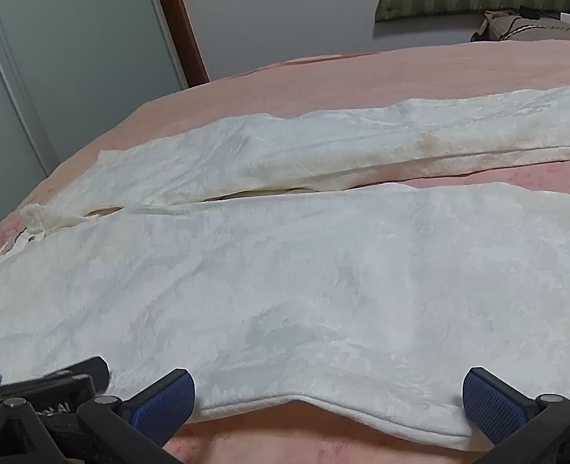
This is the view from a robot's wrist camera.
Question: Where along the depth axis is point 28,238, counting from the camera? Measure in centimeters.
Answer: 43.4 cm

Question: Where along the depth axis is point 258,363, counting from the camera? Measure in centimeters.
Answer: 19.4 cm

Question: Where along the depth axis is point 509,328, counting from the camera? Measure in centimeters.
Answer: 17.8 cm

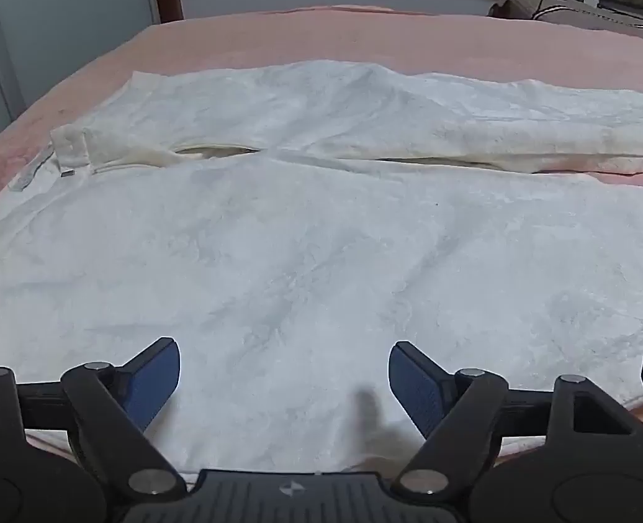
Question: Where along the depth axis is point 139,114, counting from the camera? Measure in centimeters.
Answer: 37.9 cm

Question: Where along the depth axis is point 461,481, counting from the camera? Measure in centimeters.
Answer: 6.4 cm

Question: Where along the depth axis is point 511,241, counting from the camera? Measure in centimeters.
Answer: 24.8 cm

